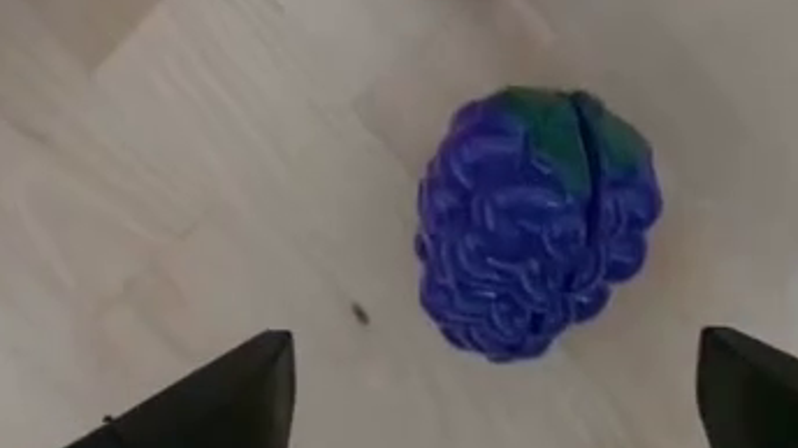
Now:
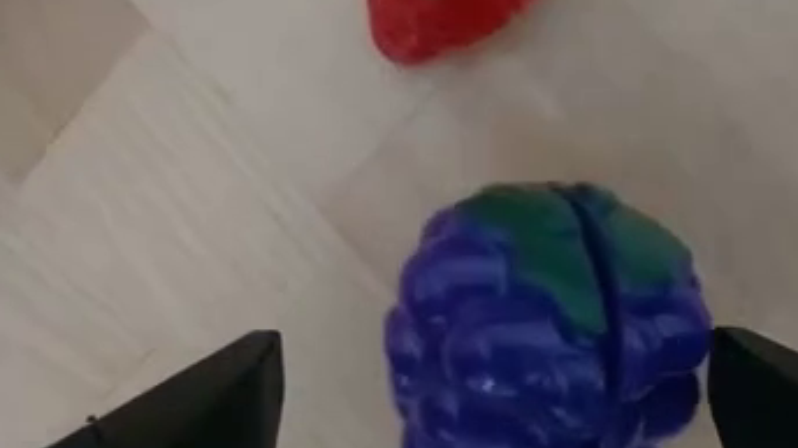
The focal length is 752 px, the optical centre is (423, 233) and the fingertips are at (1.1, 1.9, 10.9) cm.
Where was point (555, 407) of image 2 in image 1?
[549, 247]
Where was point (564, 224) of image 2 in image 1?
[567, 119]
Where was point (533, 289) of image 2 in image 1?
[541, 162]
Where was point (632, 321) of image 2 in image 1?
[608, 191]
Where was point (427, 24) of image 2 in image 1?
out of view
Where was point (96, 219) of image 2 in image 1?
[160, 104]
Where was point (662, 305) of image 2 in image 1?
[630, 183]
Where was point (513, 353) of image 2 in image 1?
[522, 208]
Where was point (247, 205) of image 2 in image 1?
[290, 96]
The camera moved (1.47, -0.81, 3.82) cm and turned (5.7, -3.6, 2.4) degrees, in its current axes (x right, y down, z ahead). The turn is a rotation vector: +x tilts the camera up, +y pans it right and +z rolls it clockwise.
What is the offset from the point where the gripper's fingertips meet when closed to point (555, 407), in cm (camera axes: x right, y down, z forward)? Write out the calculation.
Match in image 1: (549, 247)
Lens distortion: small
With the camera's turn undone = (549, 247) rotated by (-5.7, 3.6, -2.4) degrees = (601, 316)
Disparity in y = 316 - 407 = -91 px
Pixels from centre = 316 - 233 = 83 px
Depth = (focal length * move down - pixels from centre * move ahead) / disparity = (752 * (-0.81) - 83 * 3.82) / (-91) = (-609.12 - 317.06) / (-91) = -926.18 / (-91) = 10.2 cm
Right of the camera = (x - centre x) * depth / focal length = (555 - 423) * 10.2 / 752 = 1.8 cm
Down from the camera = (y - centre y) * depth / focal length = (407 - 233) * 10.2 / 752 = 2.4 cm
From the fingertips = (right, down, depth) - fingertips = (1.8, 2.4, 10.2) - (1.1, 1.9, 10.9) = (0.7, 0.5, -0.7) cm
Between the fingers? yes
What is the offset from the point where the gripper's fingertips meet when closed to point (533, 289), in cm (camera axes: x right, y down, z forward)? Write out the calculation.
Match in image 1: (541, 162)
Lens distortion: small
With the camera's turn undone = (541, 162) rotated by (-5.7, 3.6, -2.4) degrees = (588, 231)
Disparity in y = 231 - 289 = -58 px
Pixels from centre = 231 - 233 = -2 px
Depth = (focal length * move down - pixels from centre * move ahead) / disparity = (752 * (-0.81) - (-2) * 3.82) / (-58) = (-609.12 - (-7.64)) / (-58) = -601.48 / (-58) = 10.4 cm
Right of the camera = (x - centre x) * depth / focal length = (533 - 423) * 10.4 / 752 = 1.5 cm
Down from the camera = (y - centre y) * depth / focal length = (289 - 233) * 10.4 / 752 = 0.8 cm
From the fingertips = (right, down, depth) - fingertips = (1.5, 0.8, 10.4) - (1.1, 1.9, 10.9) = (0.4, -1.1, -0.5) cm
Between the fingers? maybe
